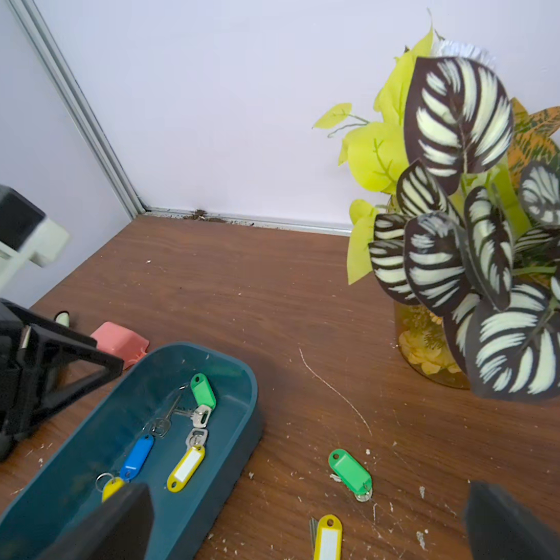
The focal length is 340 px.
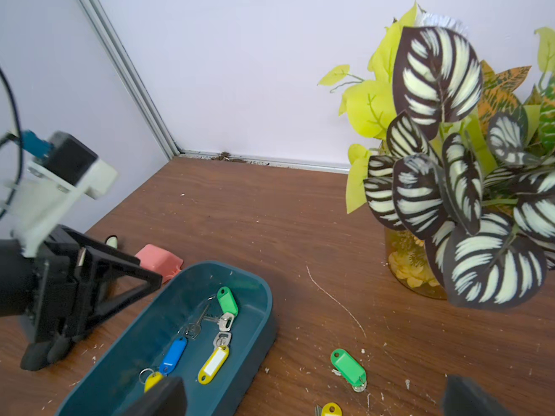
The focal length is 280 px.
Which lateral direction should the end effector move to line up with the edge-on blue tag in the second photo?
left

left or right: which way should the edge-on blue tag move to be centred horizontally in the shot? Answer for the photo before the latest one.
right

